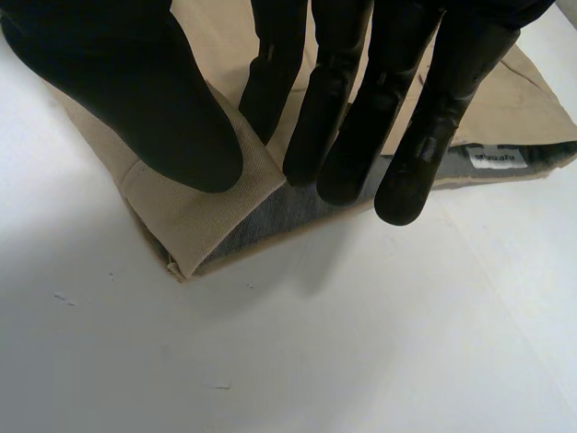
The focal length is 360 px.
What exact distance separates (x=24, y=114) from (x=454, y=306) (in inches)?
8.75

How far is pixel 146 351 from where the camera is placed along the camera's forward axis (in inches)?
5.06

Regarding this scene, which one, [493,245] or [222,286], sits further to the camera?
[493,245]

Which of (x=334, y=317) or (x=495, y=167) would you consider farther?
(x=495, y=167)

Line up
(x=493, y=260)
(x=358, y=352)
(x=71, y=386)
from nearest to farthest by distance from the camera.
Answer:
(x=71, y=386) → (x=358, y=352) → (x=493, y=260)

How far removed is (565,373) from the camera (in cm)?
21.2

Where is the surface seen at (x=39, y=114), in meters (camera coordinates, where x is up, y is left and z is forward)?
(0.042, 0.103, 0.148)

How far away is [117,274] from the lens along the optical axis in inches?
5.30

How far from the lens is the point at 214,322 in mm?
141

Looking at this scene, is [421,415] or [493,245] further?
[493,245]

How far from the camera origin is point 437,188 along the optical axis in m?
0.229

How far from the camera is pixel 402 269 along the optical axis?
0.190 meters

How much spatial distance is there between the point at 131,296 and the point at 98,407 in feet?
0.121

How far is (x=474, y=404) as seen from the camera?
0.578 ft

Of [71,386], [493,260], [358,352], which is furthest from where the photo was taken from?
[493,260]

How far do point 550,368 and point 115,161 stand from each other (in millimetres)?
254

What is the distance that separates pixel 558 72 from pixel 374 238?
16.51 inches

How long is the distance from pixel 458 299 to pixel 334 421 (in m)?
0.099

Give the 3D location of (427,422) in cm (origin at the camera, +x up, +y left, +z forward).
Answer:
(-9.2, -6.2, 16.2)

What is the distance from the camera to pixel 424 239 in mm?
205

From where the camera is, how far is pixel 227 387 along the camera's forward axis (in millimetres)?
134

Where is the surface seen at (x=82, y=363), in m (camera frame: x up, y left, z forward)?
(-0.049, 0.069, 0.120)

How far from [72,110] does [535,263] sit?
281 mm
